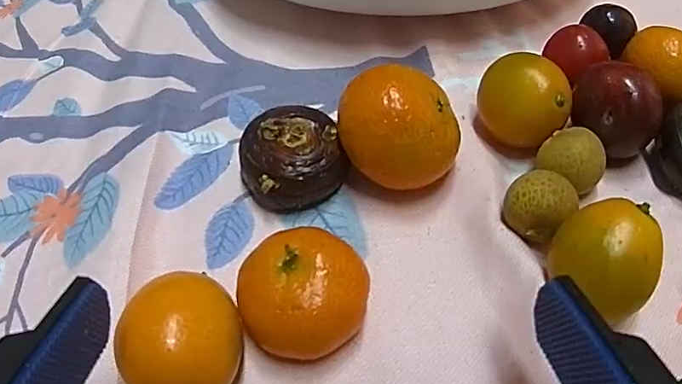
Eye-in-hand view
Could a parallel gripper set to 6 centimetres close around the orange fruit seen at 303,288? yes
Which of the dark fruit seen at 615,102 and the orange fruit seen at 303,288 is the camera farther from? the dark fruit
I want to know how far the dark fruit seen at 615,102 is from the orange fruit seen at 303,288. ~0.129 metres
